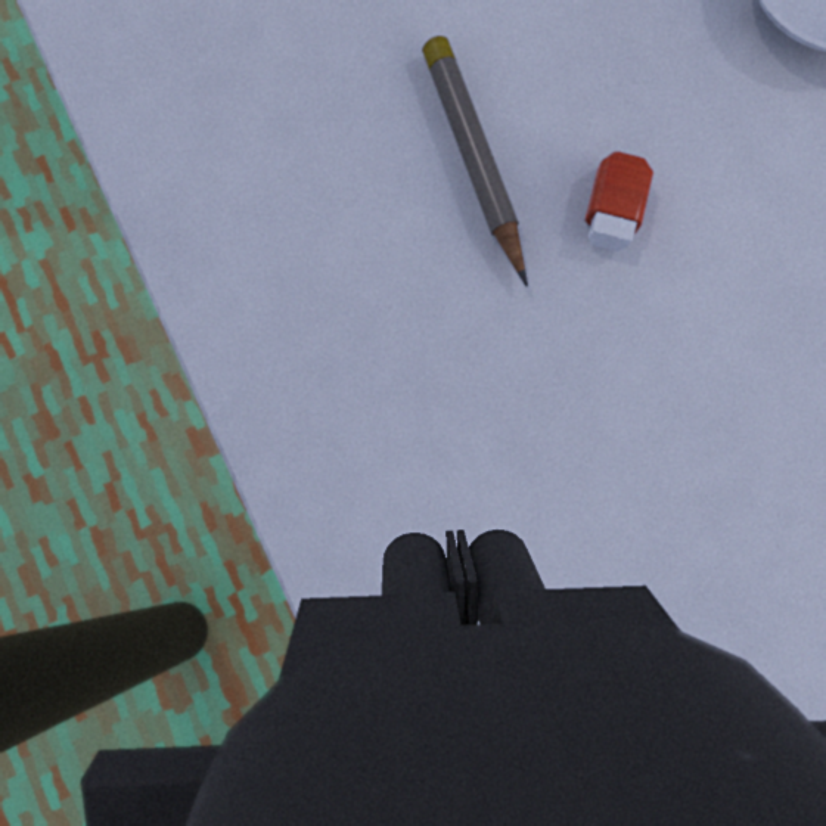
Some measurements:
Robot, is the plug under 100 mm from your finger tips? Yes or no?

no

how much sideways and how much vertical for the gripper to target the marker

right by 26 mm, up by 110 mm

Tell me whether the surface at (536,0) is above or below the gripper axis in the wrist view, and how far.

up by 189 mm

Give the along-axis distance from the fingertip plane to the surface at (350,70).

around 265 mm

Check whether the surface at (410,170) sits less than 120 mm away from the jaw tips. Yes or no?

no

Tell me whether the surface at (536,0) is left or right of the end effector.

right

